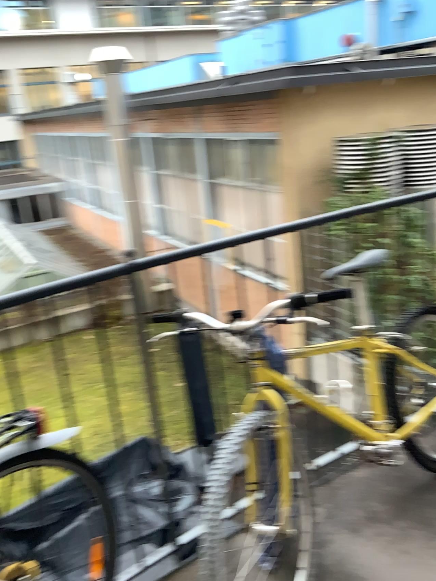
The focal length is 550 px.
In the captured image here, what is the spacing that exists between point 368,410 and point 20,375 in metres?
1.29

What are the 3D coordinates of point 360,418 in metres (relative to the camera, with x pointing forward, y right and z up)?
(2.13, 0.55, -0.50)

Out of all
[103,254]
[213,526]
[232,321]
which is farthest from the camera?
[103,254]

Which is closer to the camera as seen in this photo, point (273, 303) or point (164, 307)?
point (273, 303)

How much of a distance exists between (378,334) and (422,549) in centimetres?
72

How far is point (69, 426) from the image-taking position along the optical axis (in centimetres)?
147

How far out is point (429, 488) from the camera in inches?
79.5

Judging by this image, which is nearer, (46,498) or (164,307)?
(46,498)

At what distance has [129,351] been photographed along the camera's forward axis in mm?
1586

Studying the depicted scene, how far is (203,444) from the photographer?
154 cm

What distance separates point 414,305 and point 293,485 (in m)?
0.83

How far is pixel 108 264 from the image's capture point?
1.56 m

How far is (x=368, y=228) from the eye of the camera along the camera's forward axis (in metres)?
2.06

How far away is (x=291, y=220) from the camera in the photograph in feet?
6.77

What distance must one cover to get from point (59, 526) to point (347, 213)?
4.56 feet

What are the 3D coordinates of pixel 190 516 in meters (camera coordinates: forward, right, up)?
(1.31, -0.06, -0.54)

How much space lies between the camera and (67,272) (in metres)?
1.49

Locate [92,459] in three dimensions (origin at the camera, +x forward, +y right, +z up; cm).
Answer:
(154, -35, -47)

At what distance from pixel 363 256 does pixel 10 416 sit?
1.29 m

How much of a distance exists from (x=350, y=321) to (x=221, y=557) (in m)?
0.90

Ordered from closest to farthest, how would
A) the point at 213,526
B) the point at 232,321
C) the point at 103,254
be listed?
the point at 213,526 → the point at 232,321 → the point at 103,254

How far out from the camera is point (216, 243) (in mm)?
1717

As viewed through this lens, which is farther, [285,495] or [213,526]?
[285,495]
